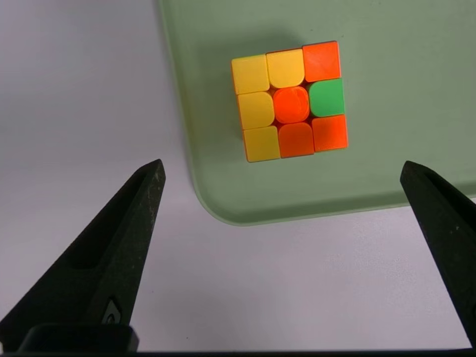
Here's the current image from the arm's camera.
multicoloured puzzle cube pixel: x=291, y=101
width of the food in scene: not in view
